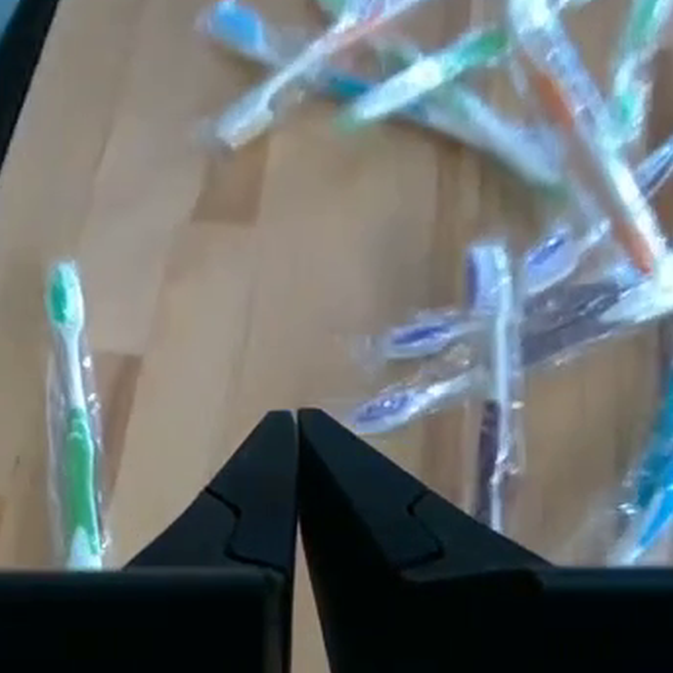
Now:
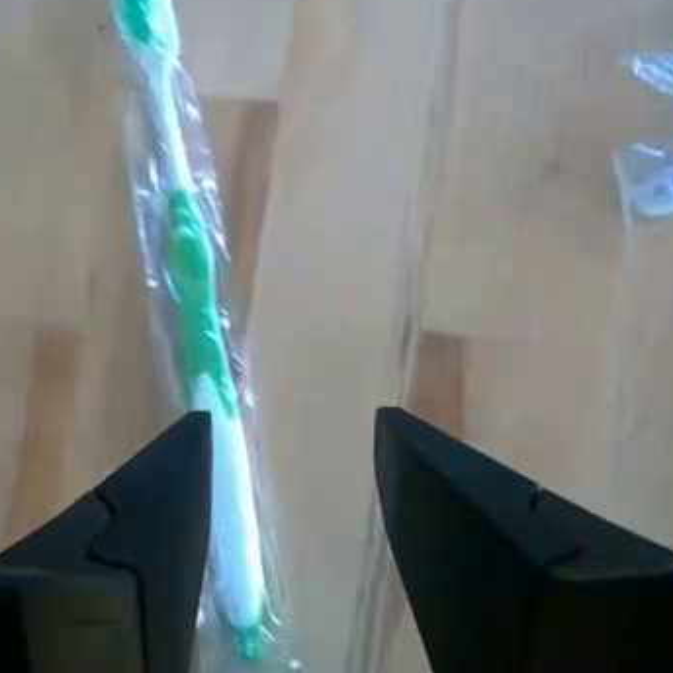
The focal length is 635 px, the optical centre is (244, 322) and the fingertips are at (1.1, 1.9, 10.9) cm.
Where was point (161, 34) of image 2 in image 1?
[72, 318]
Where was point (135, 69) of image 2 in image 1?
[56, 336]
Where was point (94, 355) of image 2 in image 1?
[12, 512]
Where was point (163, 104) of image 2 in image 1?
[71, 357]
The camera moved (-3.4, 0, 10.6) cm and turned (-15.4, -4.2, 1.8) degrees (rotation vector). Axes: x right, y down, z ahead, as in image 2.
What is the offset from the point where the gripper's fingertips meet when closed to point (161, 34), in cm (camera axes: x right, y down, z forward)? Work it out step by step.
Match in image 1: (72, 318)
Lens distortion: small
With the camera's turn undone = (72, 318) rotated by (15.4, 4.2, -1.8) degrees = (113, 149)
Shift in y = 149 − 34 = 115 px
Pixels from centre = 149 − 322 = -173 px
Depth = (focal length × move down − pixels from centre × move ahead) ÷ shift = (635 × 0 − (-173) × 10.6) ÷ 115 = (0 − (-1833.8)) ÷ 115 = 1833.8 ÷ 115 = 15.9 cm
Right of the camera = (x − centre x) × depth ÷ focal length = (161 − 244) × 15.9 ÷ 635 = -2.1 cm
Down from the camera = (y − centre y) × depth ÷ focal length = (34 − 322) × 15.9 ÷ 635 = -7.2 cm
From the fingertips = (right, down, depth) − fingertips = (-2.1, -7.2, 15.9) − (1.1, 1.9, 10.9) = (-3.2, -9.1, 5.0) cm
Between the fingers? no
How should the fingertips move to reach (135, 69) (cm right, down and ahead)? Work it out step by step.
Match in image 1: (56, 336)
Lens distortion: small
With the camera's turn undone = (56, 336) rotated by (15.4, 4.2, -1.8) degrees = (99, 169)
Shift in y = 169 − 69 = 100 px
Pixels from centre = 169 − 322 = -153 px
Depth = (focal length × move down − pixels from centre × move ahead) ÷ shift = (635 × 0 − (-153) × 10.6) ÷ 100 = (0 − (-1621.8)) ÷ 100 = 1621.8 ÷ 100 = 16.2 cm
Right of the camera = (x − centre x) × depth ÷ focal length = (135 − 244) × 16.2 ÷ 635 = -2.8 cm
Down from the camera = (y − centre y) × depth ÷ focal length = (69 − 322) × 16.2 ÷ 635 = -6.5 cm
From the fingertips = (right, down, depth) − fingertips = (-2.8, -6.5, 16.2) − (1.1, 1.9, 10.9) = (-3.9, -8.4, 5.3) cm
Between the fingers? no
